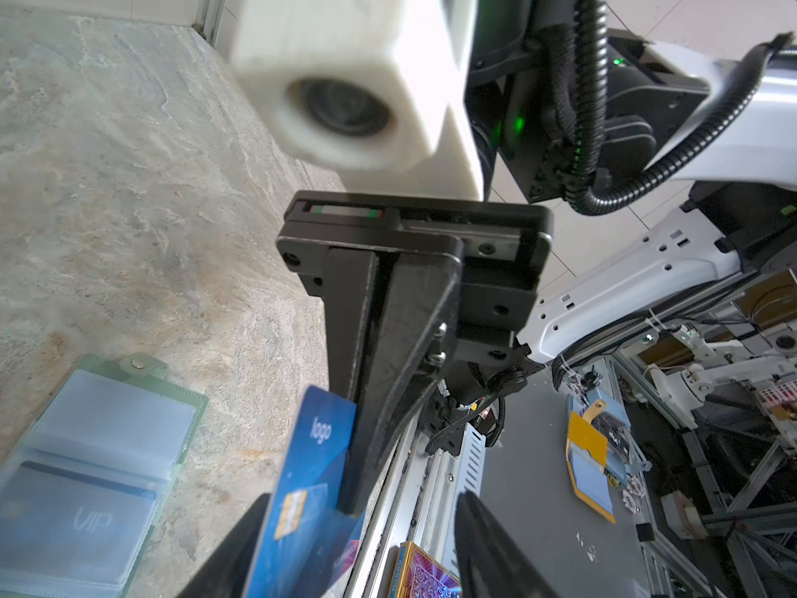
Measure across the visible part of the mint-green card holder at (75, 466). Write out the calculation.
Real span ≈ 10.7 cm
Opposite edges: (7, 459), (135, 561)
Apparent span = √((135 − 7)² + (561 − 459)²) = 164 px
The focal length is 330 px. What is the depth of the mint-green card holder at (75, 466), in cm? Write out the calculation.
Depth = focal length × real span ÷ apparent span = 330 × 10.7 ÷ 164 = 21.5 cm
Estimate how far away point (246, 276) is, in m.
0.422
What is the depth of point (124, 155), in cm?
41.0
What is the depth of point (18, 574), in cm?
20.0
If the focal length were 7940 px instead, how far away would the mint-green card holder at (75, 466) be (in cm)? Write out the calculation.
Depth = focal length × real span ÷ apparent span = 7940 × 10.7 ÷ 164 = 518.0 cm
